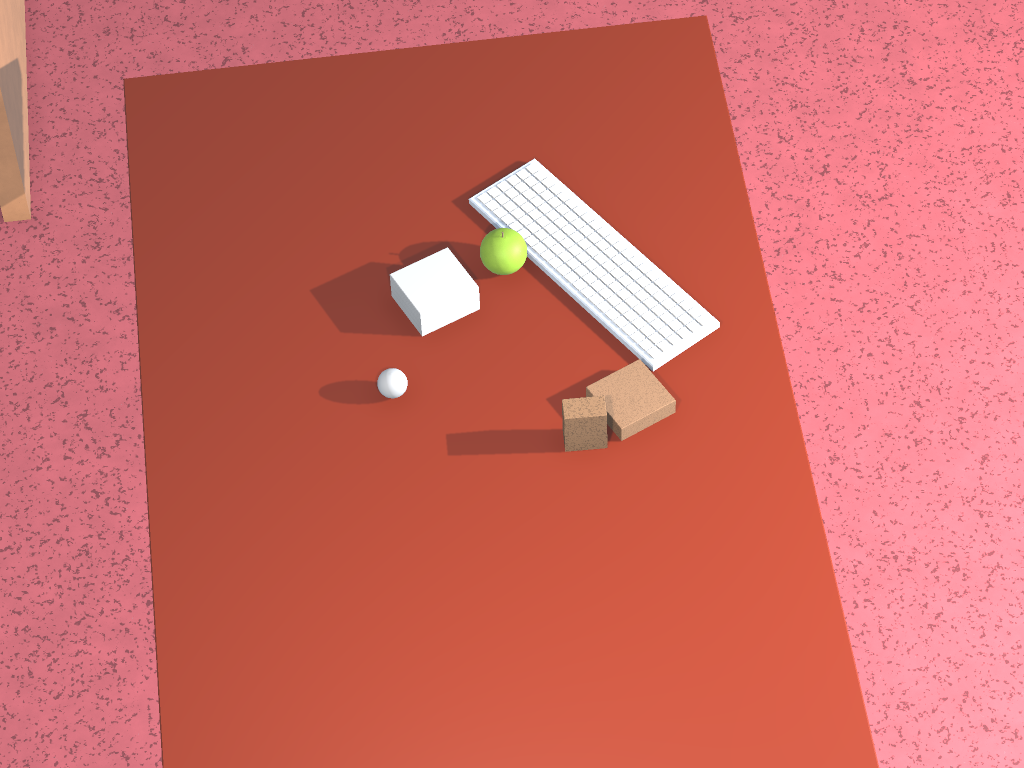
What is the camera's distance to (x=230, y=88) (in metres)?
4.835

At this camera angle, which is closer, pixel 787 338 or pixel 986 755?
pixel 986 755

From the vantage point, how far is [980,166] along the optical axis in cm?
585.8

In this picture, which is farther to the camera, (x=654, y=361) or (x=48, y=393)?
(x=48, y=393)

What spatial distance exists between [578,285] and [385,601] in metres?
0.617

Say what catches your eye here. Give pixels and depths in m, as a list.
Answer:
- ball (392, 383): 4.399 m

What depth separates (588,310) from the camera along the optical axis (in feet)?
14.813

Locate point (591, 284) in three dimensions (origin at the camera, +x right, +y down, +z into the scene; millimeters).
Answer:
(119, -148, 4533)

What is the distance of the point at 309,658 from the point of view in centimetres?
415.3

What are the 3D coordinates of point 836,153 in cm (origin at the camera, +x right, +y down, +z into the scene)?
(62.9, -44.7, 589.1)

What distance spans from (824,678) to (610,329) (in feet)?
2.203

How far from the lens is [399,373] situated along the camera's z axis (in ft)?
14.462

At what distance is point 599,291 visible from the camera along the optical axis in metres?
4.524

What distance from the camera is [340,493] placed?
4.326 m

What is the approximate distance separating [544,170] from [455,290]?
304mm

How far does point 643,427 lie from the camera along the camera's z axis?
437.6cm

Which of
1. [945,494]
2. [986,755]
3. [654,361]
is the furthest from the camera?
[945,494]

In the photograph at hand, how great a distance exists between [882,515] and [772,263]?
612mm
